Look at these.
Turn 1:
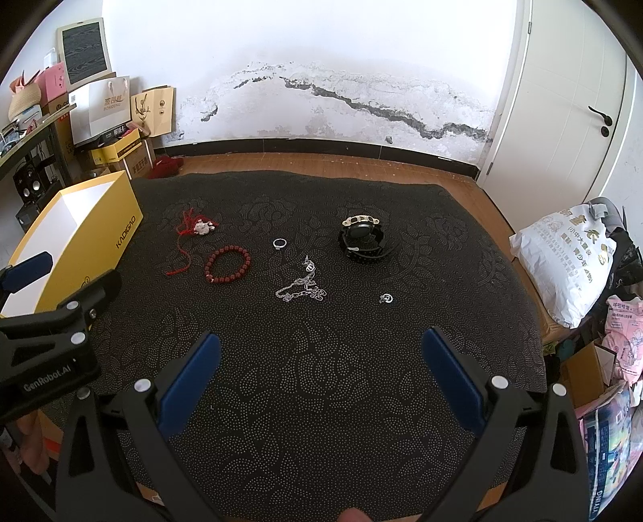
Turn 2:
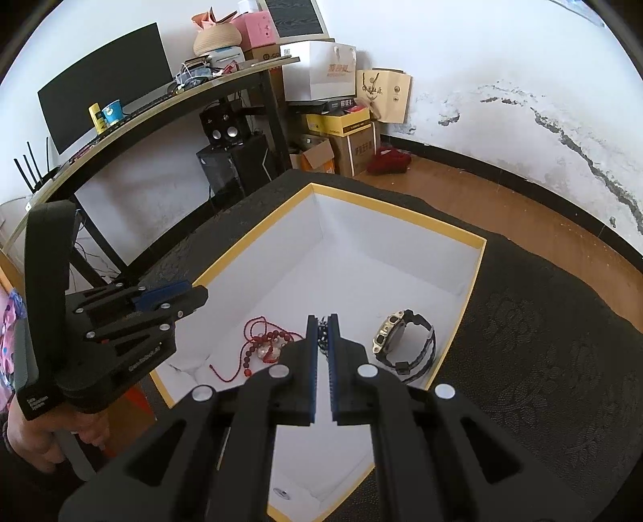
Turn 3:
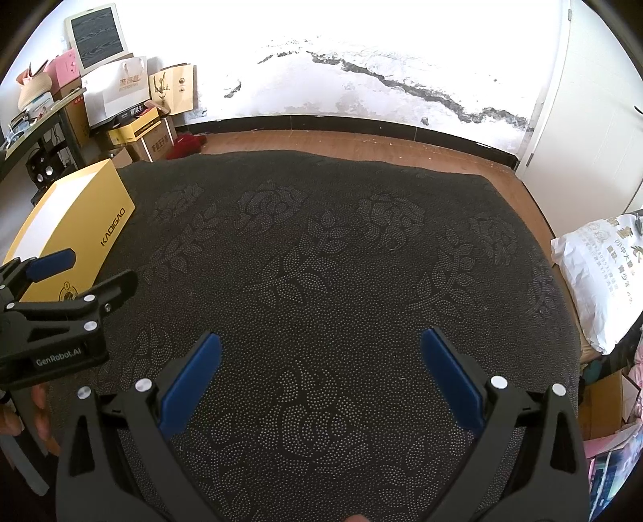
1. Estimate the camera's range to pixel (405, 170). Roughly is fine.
Relative to the camera, pixel (405, 170) sits at a depth of 15 in.
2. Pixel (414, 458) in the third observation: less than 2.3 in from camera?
no
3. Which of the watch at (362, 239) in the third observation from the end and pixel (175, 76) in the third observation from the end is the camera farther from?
Of the watch at (362, 239) in the third observation from the end and pixel (175, 76) in the third observation from the end, the one farther from the camera is pixel (175, 76) in the third observation from the end.
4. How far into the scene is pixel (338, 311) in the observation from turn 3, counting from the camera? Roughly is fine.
From where the picture was taken, pixel (338, 311) in the observation from turn 3 is about 9 in away.
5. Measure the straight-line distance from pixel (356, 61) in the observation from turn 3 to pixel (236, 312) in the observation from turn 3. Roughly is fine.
Measured in 3D, the distance from pixel (356, 61) in the observation from turn 3 to pixel (236, 312) in the observation from turn 3 is 57 in.
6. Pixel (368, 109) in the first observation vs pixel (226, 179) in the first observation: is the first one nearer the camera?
no
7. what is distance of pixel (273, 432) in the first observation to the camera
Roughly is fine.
The range from the camera to pixel (273, 432) in the first observation is 7 in.
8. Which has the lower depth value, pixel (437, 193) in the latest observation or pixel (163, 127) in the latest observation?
Of the two, pixel (437, 193) in the latest observation and pixel (163, 127) in the latest observation, the one nearest the camera is pixel (437, 193) in the latest observation.
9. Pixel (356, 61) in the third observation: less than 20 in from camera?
no
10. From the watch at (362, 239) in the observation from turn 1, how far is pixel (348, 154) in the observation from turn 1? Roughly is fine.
The watch at (362, 239) in the observation from turn 1 and pixel (348, 154) in the observation from turn 1 are 55 in apart.
